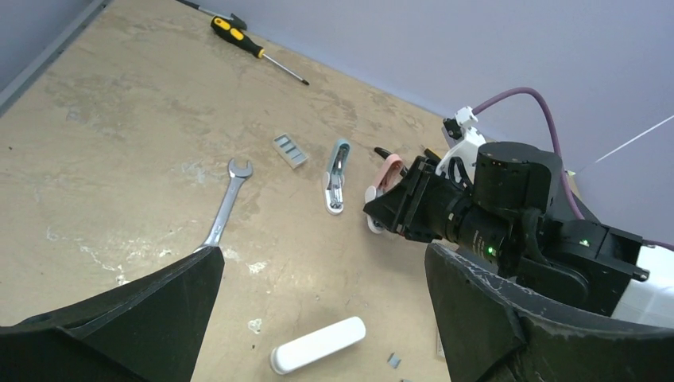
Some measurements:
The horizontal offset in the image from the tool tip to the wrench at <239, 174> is 5.3 in left.
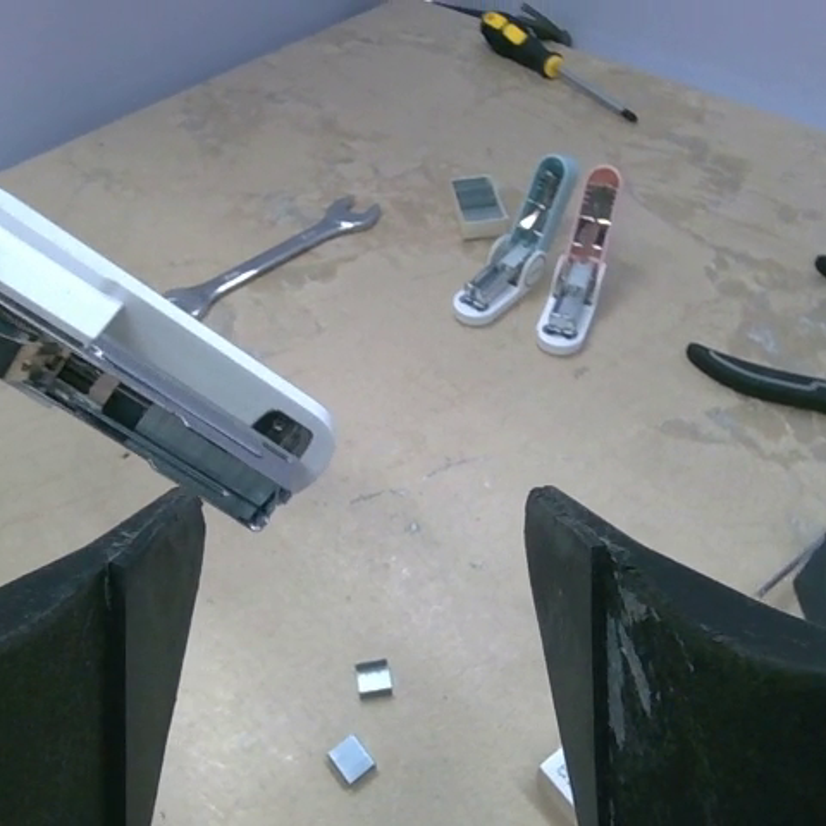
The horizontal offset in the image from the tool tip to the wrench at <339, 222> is 0.8 in left.
